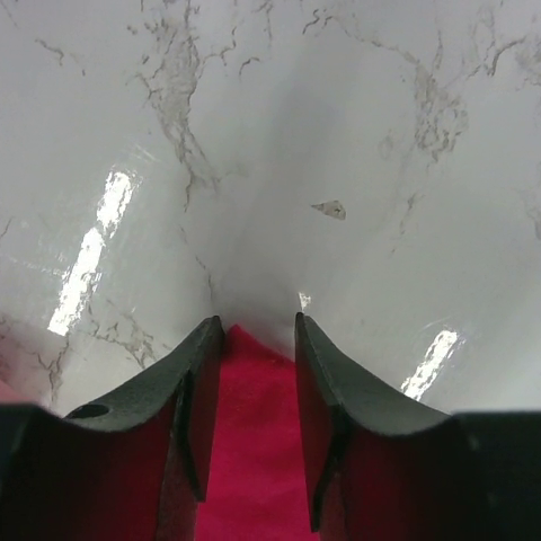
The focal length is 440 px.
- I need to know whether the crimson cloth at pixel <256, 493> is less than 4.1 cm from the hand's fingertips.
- No
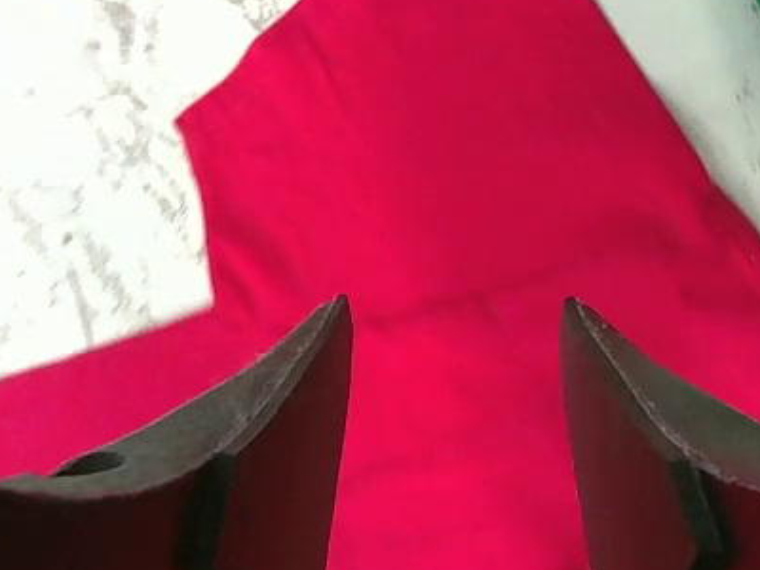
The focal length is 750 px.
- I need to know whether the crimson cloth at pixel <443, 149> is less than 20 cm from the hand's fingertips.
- Yes
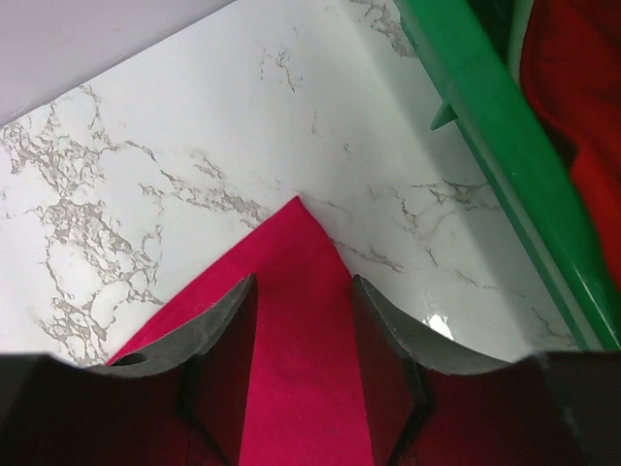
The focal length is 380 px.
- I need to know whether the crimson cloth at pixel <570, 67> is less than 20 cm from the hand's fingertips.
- Yes
